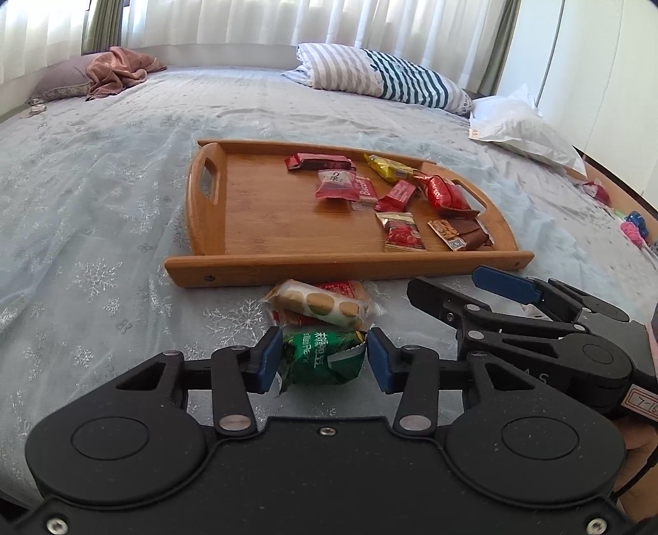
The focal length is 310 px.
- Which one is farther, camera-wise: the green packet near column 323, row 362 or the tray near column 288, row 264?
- The tray is the more distant one.
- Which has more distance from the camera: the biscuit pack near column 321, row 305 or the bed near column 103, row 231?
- The bed.
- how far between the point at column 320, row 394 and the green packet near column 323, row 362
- Around 39 mm, point to point.
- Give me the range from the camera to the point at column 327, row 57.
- I'd say 1074 mm.
